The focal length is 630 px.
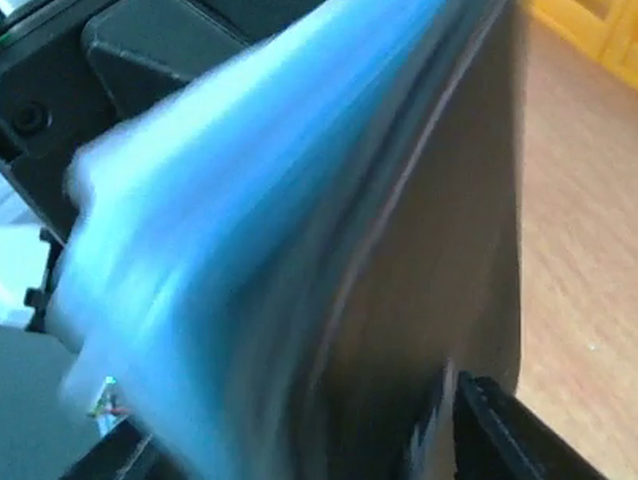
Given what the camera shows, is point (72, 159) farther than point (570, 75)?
No

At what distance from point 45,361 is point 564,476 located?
638 mm

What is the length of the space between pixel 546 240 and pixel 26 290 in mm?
368

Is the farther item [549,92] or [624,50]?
[549,92]

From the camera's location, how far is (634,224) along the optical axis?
0.428 meters

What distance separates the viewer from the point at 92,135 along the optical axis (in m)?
0.145

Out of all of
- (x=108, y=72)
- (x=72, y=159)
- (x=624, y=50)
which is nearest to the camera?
(x=108, y=72)

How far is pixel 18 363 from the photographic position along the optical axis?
2.096 feet

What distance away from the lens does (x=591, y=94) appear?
0.477 meters

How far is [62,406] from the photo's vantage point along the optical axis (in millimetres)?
588

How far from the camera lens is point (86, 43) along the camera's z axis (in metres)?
0.127

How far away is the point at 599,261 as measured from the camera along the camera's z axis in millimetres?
429

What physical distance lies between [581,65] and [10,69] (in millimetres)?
470

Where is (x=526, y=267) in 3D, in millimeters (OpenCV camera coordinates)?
(149, 20, 451)

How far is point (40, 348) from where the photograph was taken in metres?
0.633

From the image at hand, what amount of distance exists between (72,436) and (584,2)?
23.01 inches

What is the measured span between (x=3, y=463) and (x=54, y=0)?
57.5 cm

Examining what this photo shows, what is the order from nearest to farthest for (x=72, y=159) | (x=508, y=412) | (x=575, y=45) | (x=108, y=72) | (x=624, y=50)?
(x=508, y=412) < (x=108, y=72) < (x=72, y=159) < (x=624, y=50) < (x=575, y=45)

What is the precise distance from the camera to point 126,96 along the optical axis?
5.21 inches

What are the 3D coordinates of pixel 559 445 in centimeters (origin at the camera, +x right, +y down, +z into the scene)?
(2.7, 2.3, 7.0)

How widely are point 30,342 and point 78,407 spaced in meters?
0.114

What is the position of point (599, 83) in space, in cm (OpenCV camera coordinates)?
(22.1, -12.3, 47.8)
